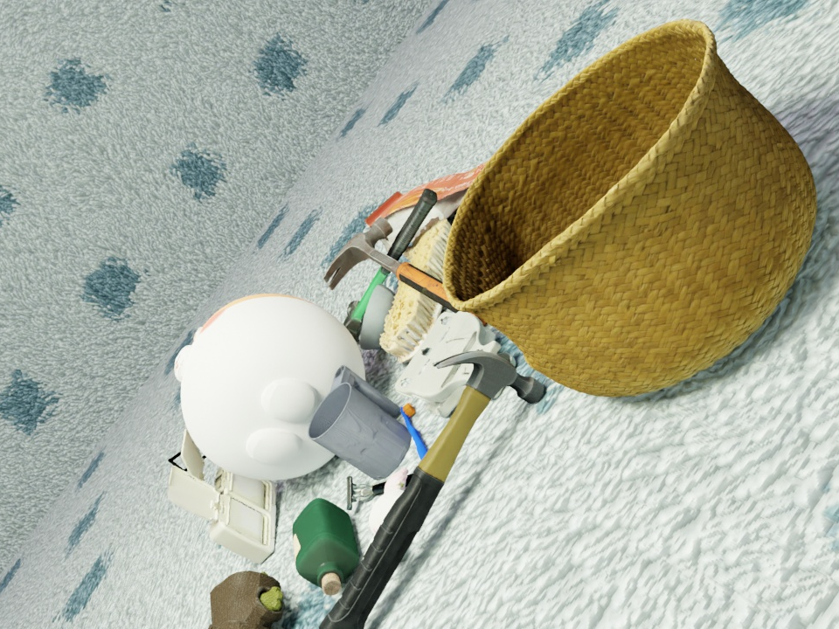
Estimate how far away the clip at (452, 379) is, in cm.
96.1
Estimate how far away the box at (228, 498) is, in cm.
114.6
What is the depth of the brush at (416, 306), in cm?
121.1
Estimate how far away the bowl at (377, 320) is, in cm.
124.7
